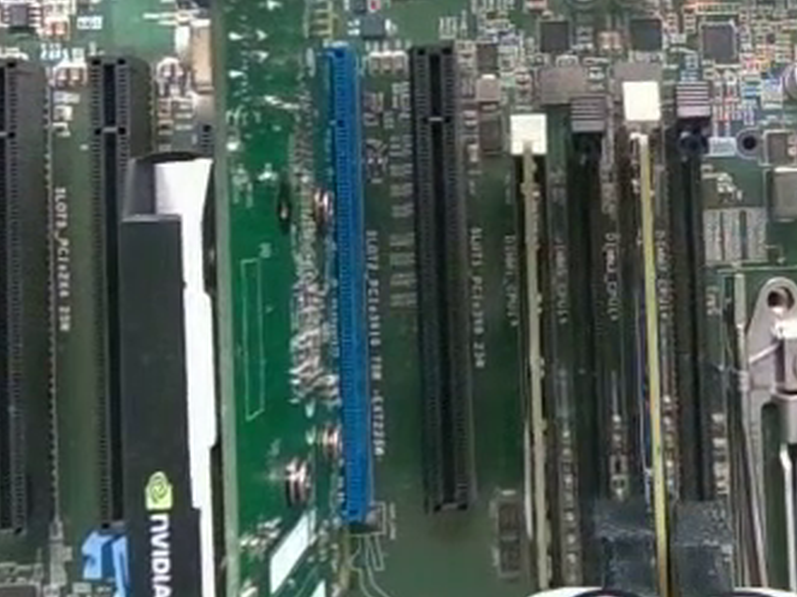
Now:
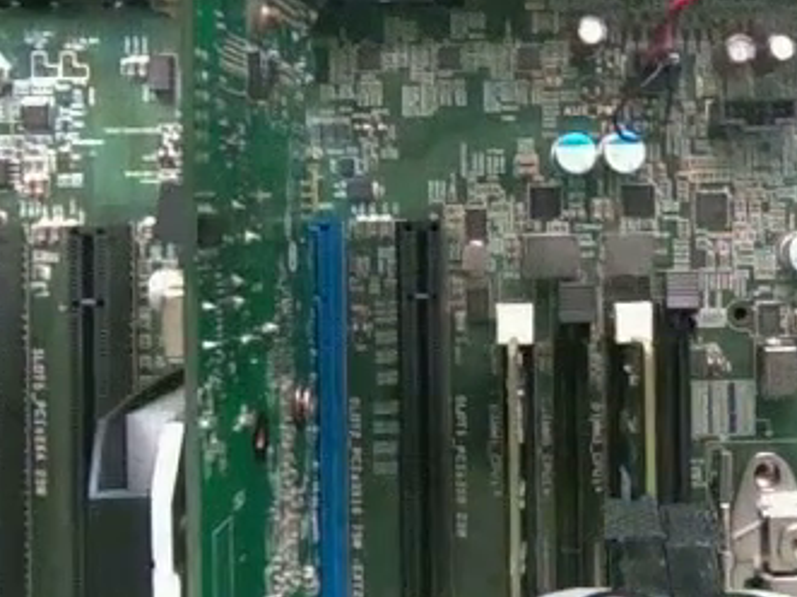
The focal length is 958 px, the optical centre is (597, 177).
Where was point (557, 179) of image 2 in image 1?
[565, 13]
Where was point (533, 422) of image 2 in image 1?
[548, 244]
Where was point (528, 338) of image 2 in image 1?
[542, 148]
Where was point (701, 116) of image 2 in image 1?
out of view
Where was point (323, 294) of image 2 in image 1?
[339, 119]
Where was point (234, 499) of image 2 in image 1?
[261, 247]
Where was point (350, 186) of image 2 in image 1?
[363, 23]
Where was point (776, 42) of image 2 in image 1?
out of view
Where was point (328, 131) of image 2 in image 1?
out of view
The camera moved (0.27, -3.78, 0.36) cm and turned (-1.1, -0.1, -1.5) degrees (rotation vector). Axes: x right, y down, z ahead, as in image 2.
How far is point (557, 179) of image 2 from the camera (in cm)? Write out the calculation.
Same point in image 1: (565, 13)
Lens distortion: small
With the camera's turn undone = (565, 13) rotated by (1.1, 0.1, 1.5) degrees = (571, -7)
Disparity in y = -7 - 179 = -186 px
Pixels from centre = -7 - 177 = -184 px
Depth = (focal length * move down - pixels from centre * move ahead) / disparity = (958 * (-3.78) - (-184) * 0.36) / (-186) = (-3621.24 - (-66.24)) / (-186) = -3555 / (-186) = 19.1 cm
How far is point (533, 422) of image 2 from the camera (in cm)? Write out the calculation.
Same point in image 1: (548, 244)
Lens distortion: small
With the camera's turn undone = (548, 244) rotated by (1.1, 0.1, 1.5) degrees = (548, 224)
Disparity in y = 224 - 422 = -198 px
Pixels from centre = 224 - 177 = 47 px
Depth = (focal length * move down - pixels from centre * move ahead) / disparity = (958 * (-3.78) - 47 * 0.36) / (-198) = (-3621.24 - 16.92) / (-198) = -3638.16 / (-198) = 18.4 cm
